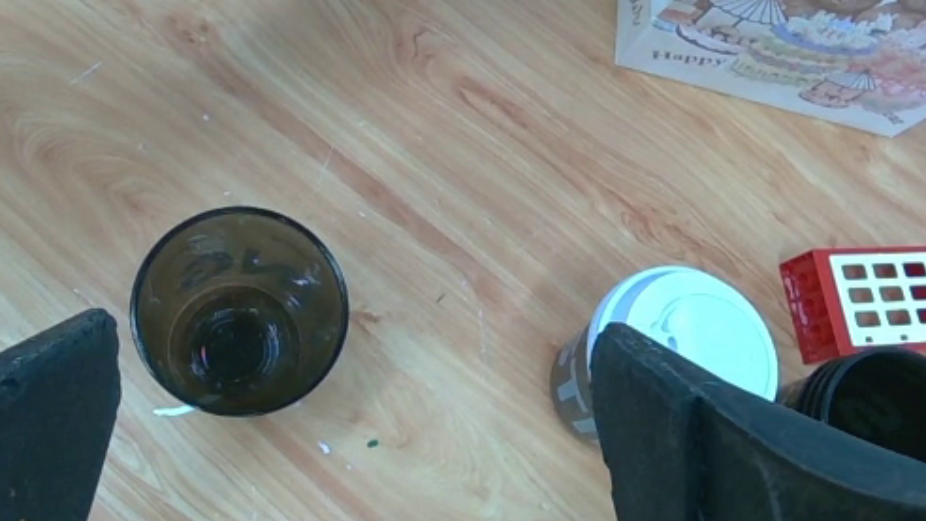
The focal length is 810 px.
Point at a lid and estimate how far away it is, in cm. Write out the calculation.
Position in the image: (678, 303)
Endpoints: (616, 290), (774, 350)
Size in pixels = sqrt((774 - 616)^2 + (350 - 290)^2) = 169 px
Physical size ≈ 7.5 cm
Distance = focal length * physical size / size in pixels = 810 * 7.5 / 169 = 35.9 cm
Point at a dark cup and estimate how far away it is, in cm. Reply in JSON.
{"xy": [883, 395], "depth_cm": 38.8}
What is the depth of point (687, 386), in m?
0.104
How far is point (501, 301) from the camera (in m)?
0.459
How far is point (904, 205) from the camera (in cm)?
54.1
